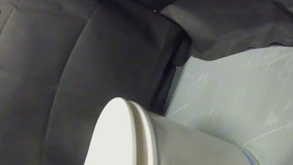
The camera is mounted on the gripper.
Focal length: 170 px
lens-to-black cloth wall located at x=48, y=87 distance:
75.2 cm.
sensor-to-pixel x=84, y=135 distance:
84.2 cm.
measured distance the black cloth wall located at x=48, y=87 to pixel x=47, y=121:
20.1 cm.
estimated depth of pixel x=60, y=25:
73.3 cm.
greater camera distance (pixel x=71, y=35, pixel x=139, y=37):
Pixel x=139, y=37.
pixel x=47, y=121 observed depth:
76.5 cm.
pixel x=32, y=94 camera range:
71.3 cm.
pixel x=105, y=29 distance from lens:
79.6 cm.
